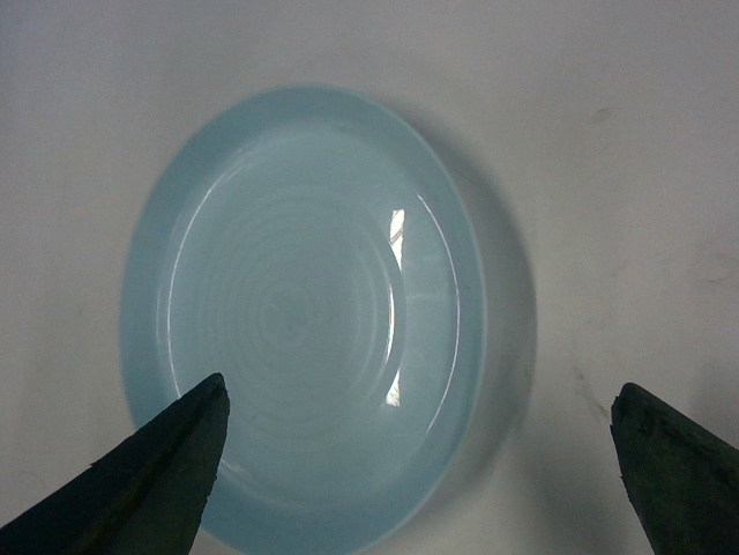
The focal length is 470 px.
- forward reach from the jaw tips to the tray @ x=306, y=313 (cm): 8.2
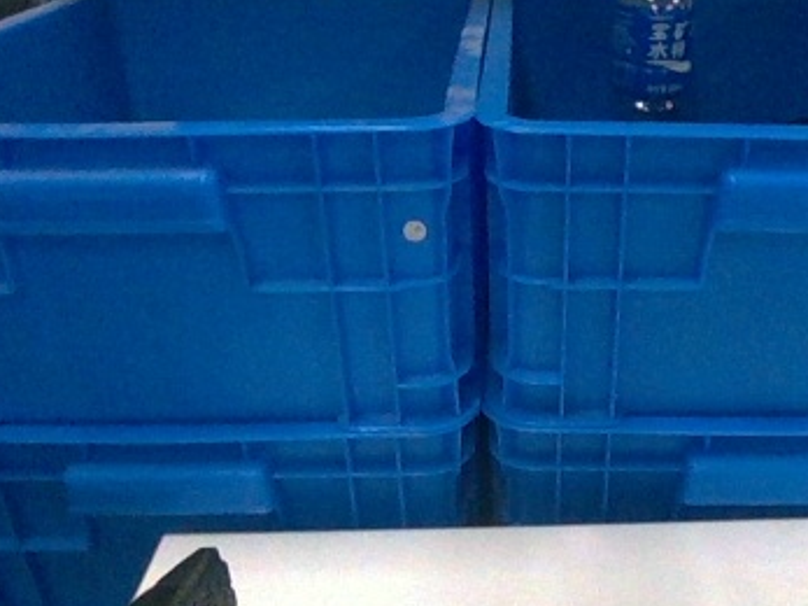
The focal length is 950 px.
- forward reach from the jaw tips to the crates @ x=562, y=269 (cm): 32.7
